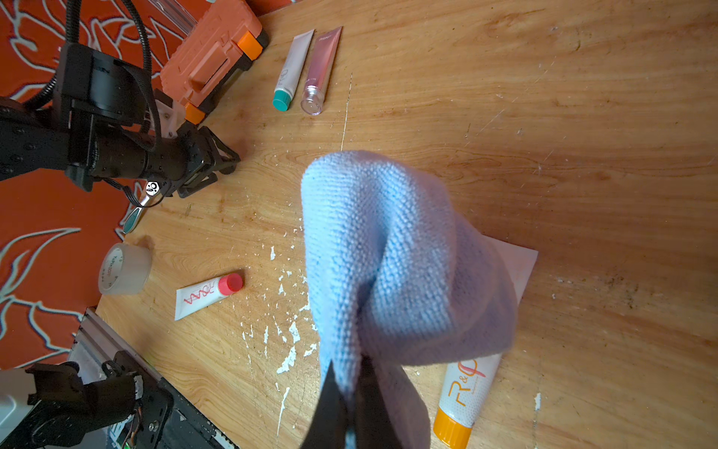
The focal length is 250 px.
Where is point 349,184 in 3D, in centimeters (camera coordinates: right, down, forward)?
(-0.1, -1.1, 8.5)

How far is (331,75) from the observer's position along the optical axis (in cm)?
42.4

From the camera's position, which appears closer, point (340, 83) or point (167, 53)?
point (340, 83)

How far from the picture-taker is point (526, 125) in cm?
26.6

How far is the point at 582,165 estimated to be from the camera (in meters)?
0.235

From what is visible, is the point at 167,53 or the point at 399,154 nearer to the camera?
the point at 399,154

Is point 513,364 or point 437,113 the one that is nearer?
point 513,364

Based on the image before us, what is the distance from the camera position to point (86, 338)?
557 millimetres

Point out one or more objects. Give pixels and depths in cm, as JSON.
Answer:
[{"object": "bunched light-blue microfibre cloth", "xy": [389, 252], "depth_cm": 8.2}, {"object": "orange cap", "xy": [453, 430], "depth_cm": 20.4}]

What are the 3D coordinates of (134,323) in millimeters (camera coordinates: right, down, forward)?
(-421, 189, 487)

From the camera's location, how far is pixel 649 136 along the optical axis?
219mm

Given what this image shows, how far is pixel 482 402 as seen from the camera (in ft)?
0.682

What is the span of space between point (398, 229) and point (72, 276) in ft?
2.674

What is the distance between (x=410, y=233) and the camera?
8.2 cm

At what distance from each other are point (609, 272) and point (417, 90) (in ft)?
0.896

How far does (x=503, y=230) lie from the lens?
0.251 meters

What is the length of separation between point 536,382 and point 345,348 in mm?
228

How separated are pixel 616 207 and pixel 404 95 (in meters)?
0.252
